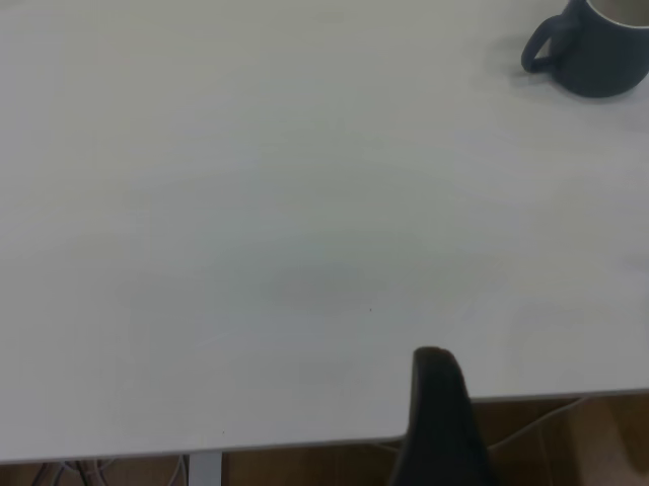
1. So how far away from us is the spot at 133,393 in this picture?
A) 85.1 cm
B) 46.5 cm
B)
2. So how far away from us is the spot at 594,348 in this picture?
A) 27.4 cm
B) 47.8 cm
B)
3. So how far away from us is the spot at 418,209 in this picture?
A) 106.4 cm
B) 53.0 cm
B)
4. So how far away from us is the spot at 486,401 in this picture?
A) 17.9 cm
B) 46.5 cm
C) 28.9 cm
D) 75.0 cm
B)
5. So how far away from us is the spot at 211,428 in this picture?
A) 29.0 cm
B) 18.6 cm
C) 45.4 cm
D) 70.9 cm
C)
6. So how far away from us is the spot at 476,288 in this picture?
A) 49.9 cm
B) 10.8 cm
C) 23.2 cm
A)
